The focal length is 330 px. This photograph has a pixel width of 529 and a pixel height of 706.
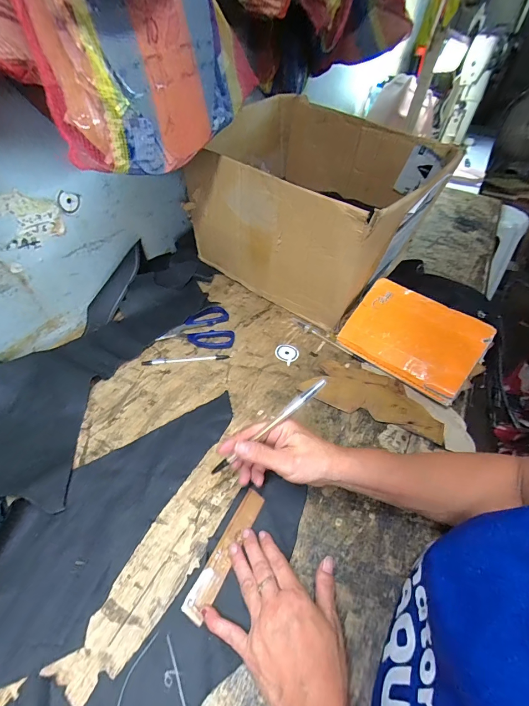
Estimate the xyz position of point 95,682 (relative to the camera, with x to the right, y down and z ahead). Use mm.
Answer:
(-142, 277, 279)

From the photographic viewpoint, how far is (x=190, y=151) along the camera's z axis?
0.408 metres

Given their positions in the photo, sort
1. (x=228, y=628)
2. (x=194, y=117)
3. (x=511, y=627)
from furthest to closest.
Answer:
(x=194, y=117), (x=228, y=628), (x=511, y=627)

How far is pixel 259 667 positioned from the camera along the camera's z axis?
27.6cm

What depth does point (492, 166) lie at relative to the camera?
1.768 m

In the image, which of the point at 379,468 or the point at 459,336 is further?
the point at 459,336

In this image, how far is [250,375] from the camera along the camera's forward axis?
52.4cm

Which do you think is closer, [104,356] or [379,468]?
[379,468]

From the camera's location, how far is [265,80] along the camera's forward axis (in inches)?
27.42

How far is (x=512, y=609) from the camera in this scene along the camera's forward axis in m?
0.203

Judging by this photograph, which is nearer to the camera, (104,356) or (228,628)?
(228,628)

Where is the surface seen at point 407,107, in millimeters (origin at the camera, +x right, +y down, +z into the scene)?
(517, -888, 1196)

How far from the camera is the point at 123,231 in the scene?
59.0cm

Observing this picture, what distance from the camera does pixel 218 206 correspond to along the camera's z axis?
564 mm

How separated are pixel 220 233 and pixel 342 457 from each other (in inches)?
17.69

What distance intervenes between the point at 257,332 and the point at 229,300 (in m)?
0.100

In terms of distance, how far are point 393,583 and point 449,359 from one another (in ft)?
1.024

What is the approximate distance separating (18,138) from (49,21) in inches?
7.00

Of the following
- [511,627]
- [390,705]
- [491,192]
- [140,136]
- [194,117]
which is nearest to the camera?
[511,627]

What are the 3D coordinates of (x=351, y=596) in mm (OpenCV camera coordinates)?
(87, 243, 334)

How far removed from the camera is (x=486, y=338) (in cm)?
49.4

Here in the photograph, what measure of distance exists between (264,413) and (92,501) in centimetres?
23.6

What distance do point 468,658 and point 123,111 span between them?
0.514 m
